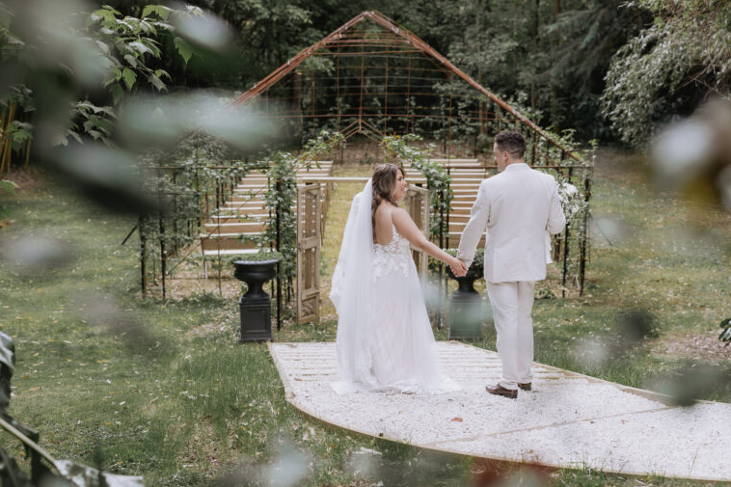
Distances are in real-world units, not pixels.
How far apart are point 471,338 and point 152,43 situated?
734 cm

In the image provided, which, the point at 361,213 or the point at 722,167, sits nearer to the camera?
the point at 722,167

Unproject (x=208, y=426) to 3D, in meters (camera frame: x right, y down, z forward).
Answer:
(-0.89, 1.04, 4.63)

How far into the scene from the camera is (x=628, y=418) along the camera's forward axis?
4.13 meters

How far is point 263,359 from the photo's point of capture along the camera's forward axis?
638 cm

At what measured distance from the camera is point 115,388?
582 cm

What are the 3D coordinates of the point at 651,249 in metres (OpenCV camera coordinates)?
(0.16, 0.00, 0.45)

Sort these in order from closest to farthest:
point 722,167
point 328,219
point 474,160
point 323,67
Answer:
point 722,167 → point 323,67 → point 328,219 → point 474,160

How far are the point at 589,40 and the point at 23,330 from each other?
23.0 feet

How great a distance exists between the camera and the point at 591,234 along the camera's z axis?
17.1 inches

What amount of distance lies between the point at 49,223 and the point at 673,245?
0.98 ft

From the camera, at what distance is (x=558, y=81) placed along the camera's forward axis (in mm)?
19355

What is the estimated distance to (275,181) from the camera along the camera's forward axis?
8873 millimetres

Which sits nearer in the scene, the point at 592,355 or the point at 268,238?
the point at 592,355

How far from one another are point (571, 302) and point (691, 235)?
29.0 ft

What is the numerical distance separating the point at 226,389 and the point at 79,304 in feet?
16.3

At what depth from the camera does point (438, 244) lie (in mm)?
9376

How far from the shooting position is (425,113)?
2541 cm

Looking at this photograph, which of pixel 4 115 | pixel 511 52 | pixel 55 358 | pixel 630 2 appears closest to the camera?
pixel 4 115

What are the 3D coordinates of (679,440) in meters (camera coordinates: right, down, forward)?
(1.54, 0.96, 4.00)

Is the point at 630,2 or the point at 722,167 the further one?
the point at 630,2

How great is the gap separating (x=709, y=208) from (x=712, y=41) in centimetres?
43

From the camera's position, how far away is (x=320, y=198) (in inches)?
343
